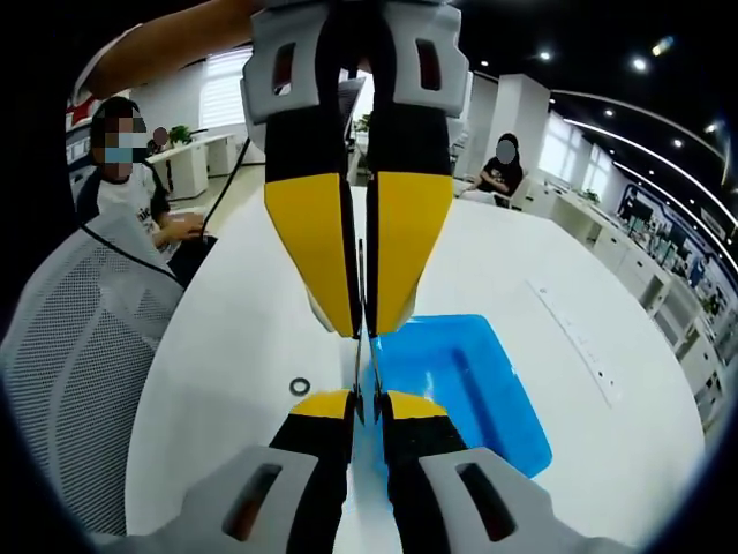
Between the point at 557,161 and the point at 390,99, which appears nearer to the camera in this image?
the point at 390,99

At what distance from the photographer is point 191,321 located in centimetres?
23.3

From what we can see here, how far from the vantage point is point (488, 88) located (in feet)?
10.093

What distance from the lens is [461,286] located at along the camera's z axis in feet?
1.182

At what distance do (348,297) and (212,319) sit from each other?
0.254m

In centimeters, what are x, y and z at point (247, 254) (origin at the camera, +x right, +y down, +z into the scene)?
(-19.9, -4.6, 35.5)

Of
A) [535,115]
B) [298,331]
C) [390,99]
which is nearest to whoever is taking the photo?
[390,99]

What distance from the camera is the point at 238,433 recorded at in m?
0.153

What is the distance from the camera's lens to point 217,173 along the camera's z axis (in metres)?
3.223

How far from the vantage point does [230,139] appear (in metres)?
3.043

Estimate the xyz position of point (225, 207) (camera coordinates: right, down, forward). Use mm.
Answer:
(-1650, -855, 2310)

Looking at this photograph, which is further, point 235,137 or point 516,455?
point 235,137

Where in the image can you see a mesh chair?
(82,371)

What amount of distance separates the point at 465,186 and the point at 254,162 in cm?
373.0

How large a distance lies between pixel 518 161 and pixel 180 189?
160.28 inches

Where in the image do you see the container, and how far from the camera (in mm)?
(461, 375), 230 mm

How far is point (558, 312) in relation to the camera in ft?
1.115

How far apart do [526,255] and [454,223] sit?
19.5 cm

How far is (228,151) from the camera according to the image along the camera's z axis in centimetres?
310.4

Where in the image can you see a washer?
(301,384)
